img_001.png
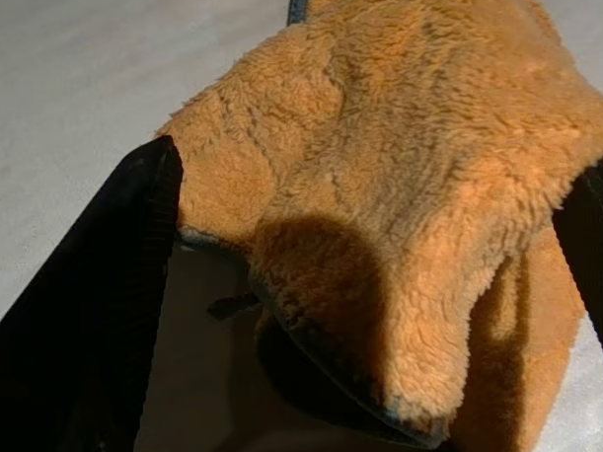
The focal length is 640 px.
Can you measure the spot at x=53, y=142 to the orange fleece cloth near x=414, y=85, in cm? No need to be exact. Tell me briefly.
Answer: Best guess: 15cm.
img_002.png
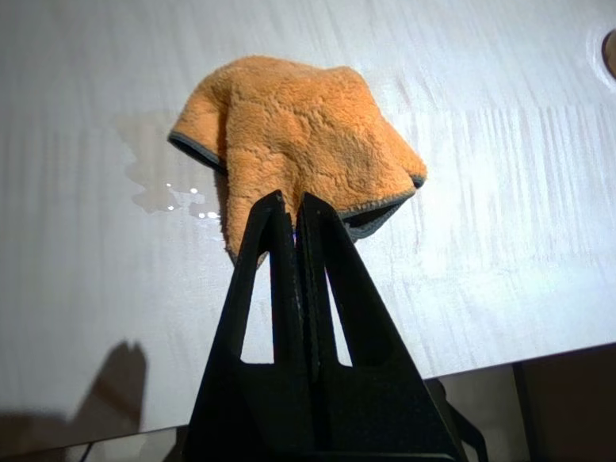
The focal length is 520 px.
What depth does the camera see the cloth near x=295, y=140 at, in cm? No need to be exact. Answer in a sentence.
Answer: It's about 31cm away.
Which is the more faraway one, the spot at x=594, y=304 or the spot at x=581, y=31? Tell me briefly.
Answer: the spot at x=581, y=31
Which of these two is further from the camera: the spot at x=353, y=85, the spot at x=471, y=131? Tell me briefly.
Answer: Looks like the spot at x=471, y=131.
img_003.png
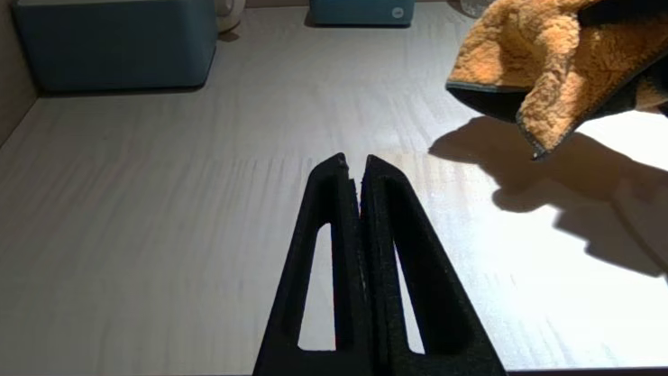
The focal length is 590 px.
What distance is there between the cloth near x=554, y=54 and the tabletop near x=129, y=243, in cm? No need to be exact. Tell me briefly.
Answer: Approximately 30cm.
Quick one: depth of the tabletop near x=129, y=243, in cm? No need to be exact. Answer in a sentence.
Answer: The depth is 39cm.
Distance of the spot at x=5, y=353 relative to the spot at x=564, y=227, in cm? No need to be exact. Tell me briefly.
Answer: Roughly 36cm in a straight line.
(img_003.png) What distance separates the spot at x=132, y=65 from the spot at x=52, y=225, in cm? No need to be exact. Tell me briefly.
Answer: approx 19cm
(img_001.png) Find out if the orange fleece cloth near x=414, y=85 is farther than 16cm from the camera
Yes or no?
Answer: no
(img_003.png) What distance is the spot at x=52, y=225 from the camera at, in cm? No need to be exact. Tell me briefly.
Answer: Close to 41cm.
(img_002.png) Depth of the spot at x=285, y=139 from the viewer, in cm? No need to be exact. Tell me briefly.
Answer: 31cm.
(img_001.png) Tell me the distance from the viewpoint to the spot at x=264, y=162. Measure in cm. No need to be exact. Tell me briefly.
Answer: 12cm or so.
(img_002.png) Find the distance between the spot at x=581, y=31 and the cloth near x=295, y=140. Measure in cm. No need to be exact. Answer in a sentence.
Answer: The distance is about 35cm.
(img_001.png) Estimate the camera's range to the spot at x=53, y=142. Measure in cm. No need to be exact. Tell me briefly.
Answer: 21cm from the camera.
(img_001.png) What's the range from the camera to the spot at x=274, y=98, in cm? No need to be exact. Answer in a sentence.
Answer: The spot at x=274, y=98 sits about 12cm away.
